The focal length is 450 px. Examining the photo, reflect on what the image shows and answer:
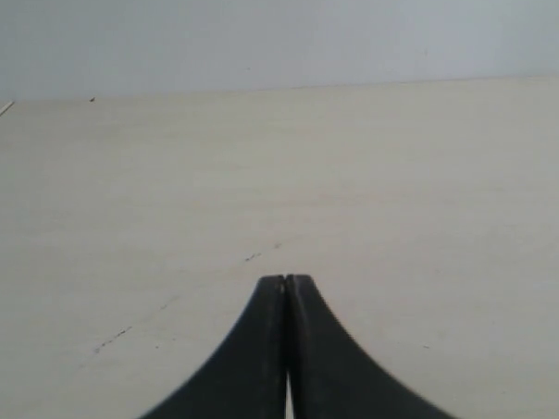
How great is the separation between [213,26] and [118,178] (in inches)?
9.97

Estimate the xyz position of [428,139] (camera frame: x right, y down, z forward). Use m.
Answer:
(0.174, -0.083, 0.532)

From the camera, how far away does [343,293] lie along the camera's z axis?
353 mm

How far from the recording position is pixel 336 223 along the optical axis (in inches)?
16.44

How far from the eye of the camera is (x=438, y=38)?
631 millimetres

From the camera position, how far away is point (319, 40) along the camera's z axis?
0.623m

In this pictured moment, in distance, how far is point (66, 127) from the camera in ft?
1.950

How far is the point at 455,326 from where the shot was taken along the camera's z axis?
32.5 cm

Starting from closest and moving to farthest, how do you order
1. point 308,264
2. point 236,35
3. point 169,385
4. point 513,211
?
1. point 169,385
2. point 308,264
3. point 513,211
4. point 236,35

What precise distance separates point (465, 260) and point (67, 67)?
22.32 inches

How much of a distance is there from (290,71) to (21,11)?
35.8 cm

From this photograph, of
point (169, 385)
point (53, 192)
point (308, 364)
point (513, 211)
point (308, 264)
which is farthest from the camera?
point (53, 192)

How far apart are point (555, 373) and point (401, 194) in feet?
0.663

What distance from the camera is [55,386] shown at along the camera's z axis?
0.992 ft

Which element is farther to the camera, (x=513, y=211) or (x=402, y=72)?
(x=402, y=72)

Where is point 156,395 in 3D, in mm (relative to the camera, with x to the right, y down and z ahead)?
(-77, 116, 295)

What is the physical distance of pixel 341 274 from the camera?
1.209 feet

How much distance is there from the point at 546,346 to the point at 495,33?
0.480 metres

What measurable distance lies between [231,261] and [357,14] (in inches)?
15.87

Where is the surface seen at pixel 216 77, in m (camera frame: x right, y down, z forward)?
(-0.091, -0.191, 0.649)

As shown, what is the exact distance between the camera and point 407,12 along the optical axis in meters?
0.606

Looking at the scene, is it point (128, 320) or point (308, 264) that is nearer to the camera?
point (128, 320)

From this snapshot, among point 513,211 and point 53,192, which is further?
point 53,192
